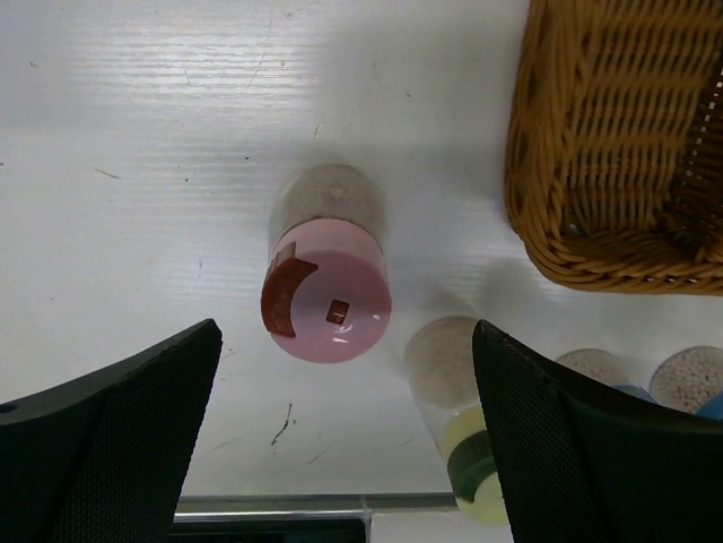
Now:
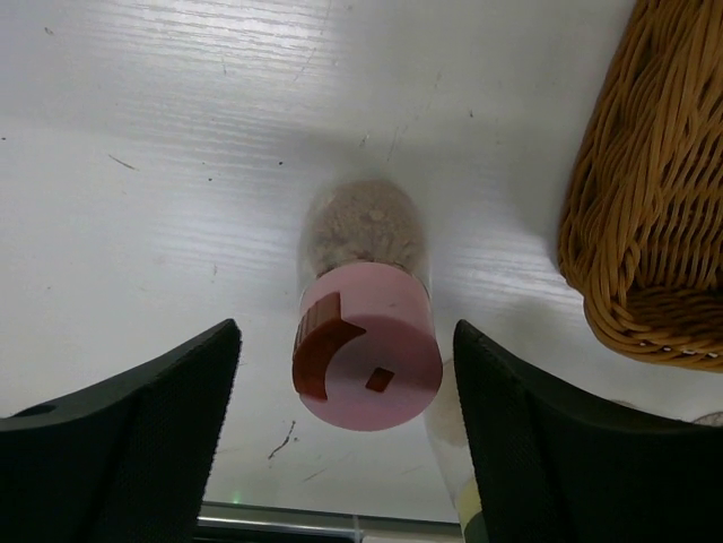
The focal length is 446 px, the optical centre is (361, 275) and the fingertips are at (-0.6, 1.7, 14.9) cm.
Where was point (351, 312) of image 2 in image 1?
[303, 251]
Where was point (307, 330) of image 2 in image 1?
[269, 275]
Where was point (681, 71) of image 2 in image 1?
[564, 27]
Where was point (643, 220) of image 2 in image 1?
[558, 159]
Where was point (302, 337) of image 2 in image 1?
[266, 281]
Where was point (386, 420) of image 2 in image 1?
[349, 349]
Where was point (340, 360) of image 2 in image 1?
[301, 297]
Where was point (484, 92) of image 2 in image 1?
[416, 73]
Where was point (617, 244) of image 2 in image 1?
[540, 184]
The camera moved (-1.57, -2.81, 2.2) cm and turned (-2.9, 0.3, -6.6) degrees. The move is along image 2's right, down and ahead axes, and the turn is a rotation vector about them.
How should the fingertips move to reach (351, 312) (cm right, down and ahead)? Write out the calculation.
Same point in image 1: (303, 251)
Lens distortion: small
Corrected for the turn = (303, 251) rotated by (2.9, -0.3, 6.6) degrees = (305, 222)
Shift in y = 222 - 312 = -90 px
Pixels from centre = 222 - 275 = -53 px
Depth = (focal length * move down - pixels from centre * move ahead) / shift = (446 * (-2.81) - (-53) * 2.2) / (-90) = (-1253.26 - (-116.6)) / (-90) = -1136.66 / (-90) = 12.6 cm
Right of the camera = (x - centre x) * depth / focal length = (351 - 361) * 12.6 / 446 = -0.3 cm
Down from the camera = (y - centre y) * depth / focal length = (312 - 275) * 12.6 / 446 = 1.0 cm
From the fingertips = (right, down, depth) - fingertips = (-0.3, 1.0, 12.6) - (-0.6, 1.7, 14.9) = (0.3, -0.7, -2.3) cm
Would closing now pinch that exact spot? no
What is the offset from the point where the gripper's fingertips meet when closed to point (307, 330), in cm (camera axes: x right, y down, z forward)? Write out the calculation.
Same point in image 1: (269, 275)
Lens distortion: small
Corrected for the turn = (269, 275) rotated by (2.9, -0.3, 6.6) degrees = (268, 242)
Shift in y = 242 - 330 = -88 px
Pixels from centre = 242 - 275 = -33 px
Depth = (focal length * move down - pixels from centre * move ahead) / shift = (446 * (-2.81) - (-33) * 2.2) / (-88) = (-1253.26 - (-72.6)) / (-88) = -1180.66 / (-88) = 13.4 cm
Right of the camera = (x - centre x) * depth / focal length = (307 - 361) * 13.4 / 446 = -1.6 cm
Down from the camera = (y - centre y) * depth / focal length = (330 - 275) * 13.4 / 446 = 1.7 cm
From the fingertips = (right, down, depth) - fingertips = (-1.6, 1.7, 13.4) - (-0.6, 1.7, 14.9) = (-1.0, 0.0, -1.5) cm
Would closing now pinch that exact spot? maybe
